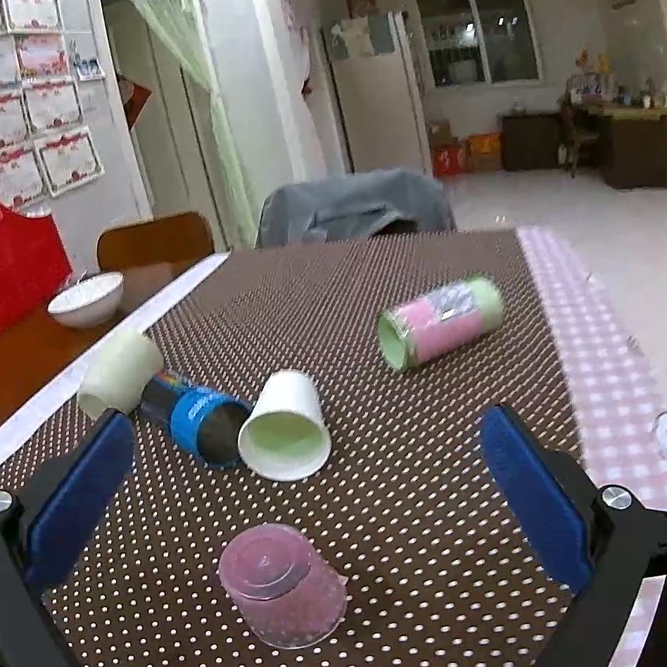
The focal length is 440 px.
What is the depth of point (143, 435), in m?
0.426
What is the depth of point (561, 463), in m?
0.077
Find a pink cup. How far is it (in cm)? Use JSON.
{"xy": [284, 585], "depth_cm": 18.4}
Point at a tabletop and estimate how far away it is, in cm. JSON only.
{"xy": [422, 428], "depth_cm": 35.9}
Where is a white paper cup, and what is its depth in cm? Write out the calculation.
Pixel: (284, 437)
Edges: (252, 408), (331, 450)
Size in pixels = √((331 − 252)² + (450 − 408)²) = 89 px
Physical size ≈ 7.1 cm
Depth = focal length × physical size / size in pixels = 440 × 7.1 / 89 = 35.1 cm
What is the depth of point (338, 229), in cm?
108.6
